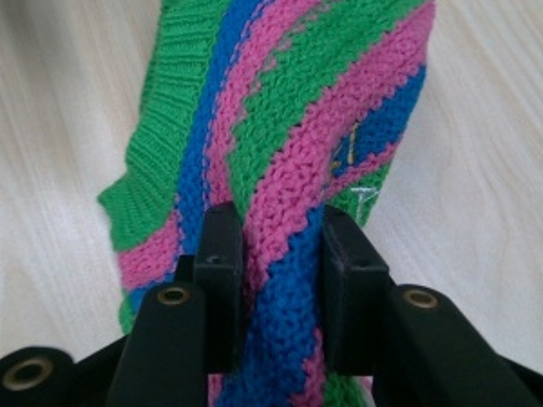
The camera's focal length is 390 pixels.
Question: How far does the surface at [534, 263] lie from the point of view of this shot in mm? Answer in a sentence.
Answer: Measured from the camera, the surface at [534, 263] is 160 mm away.

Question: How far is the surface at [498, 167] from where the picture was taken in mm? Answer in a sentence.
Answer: Relative to the camera, the surface at [498, 167] sits at a depth of 170 mm.

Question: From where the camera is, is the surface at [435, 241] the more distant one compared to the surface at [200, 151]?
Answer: yes

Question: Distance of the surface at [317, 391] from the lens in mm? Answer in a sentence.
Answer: Relative to the camera, the surface at [317, 391] sits at a depth of 77 mm.

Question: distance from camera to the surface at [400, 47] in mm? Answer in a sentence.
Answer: The distance from the camera to the surface at [400, 47] is 95 mm.

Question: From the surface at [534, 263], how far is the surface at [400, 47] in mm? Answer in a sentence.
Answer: As the crow flies, the surface at [534, 263] to the surface at [400, 47] is 112 mm.

